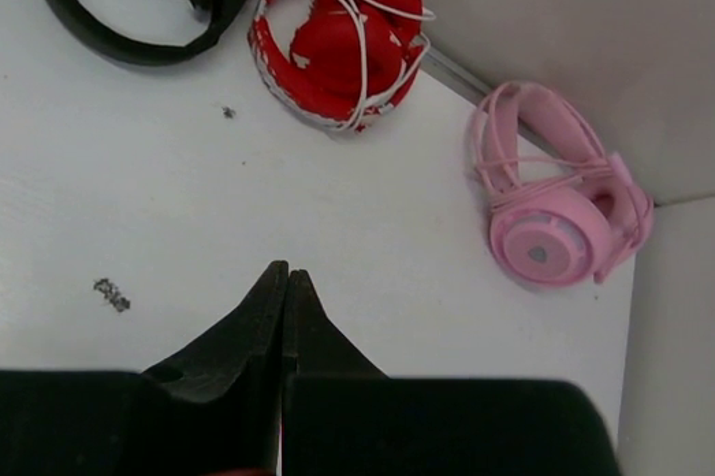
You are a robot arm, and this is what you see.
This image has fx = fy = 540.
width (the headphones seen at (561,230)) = 19.4cm.
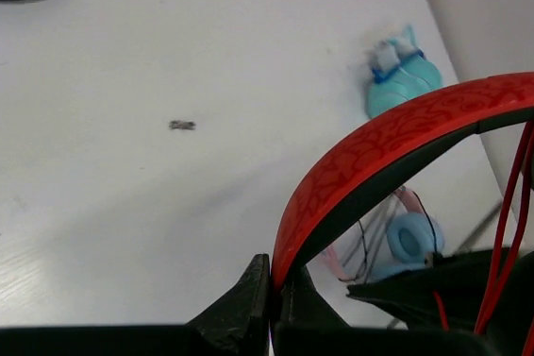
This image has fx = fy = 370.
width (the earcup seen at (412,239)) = 8.1cm.
